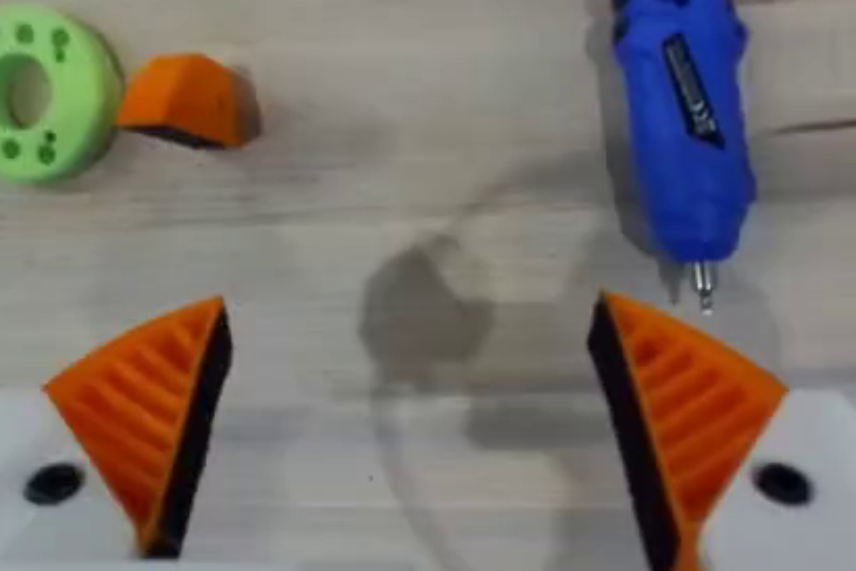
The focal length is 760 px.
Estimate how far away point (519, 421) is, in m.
0.372
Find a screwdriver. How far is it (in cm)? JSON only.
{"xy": [675, 92], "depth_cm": 31.4}
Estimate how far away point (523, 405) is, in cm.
37.1
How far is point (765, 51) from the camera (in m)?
0.347
